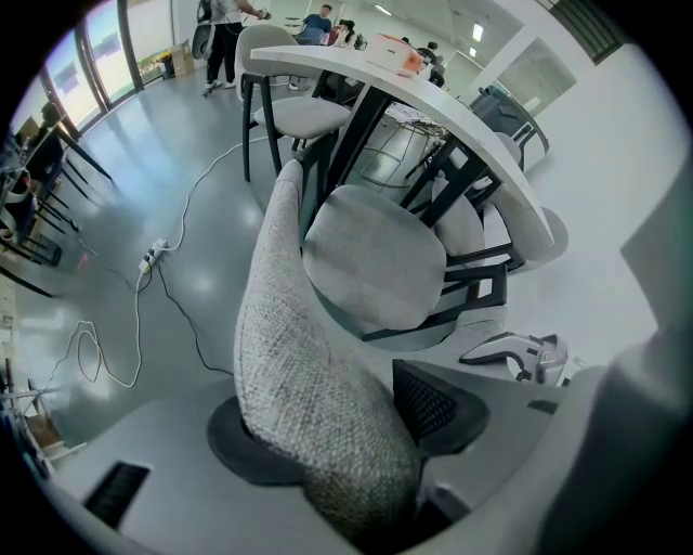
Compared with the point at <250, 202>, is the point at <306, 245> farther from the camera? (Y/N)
N
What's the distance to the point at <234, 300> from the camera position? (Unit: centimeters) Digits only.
66.6
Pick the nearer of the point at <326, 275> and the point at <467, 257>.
point at <326, 275>
